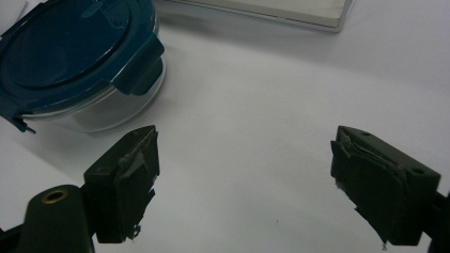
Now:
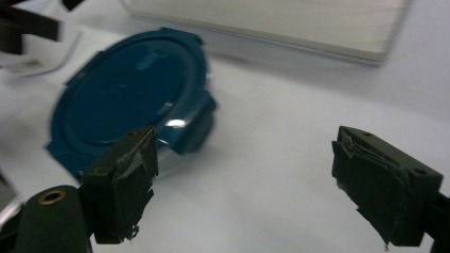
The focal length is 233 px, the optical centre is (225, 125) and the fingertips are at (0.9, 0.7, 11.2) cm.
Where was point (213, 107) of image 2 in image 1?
[162, 50]
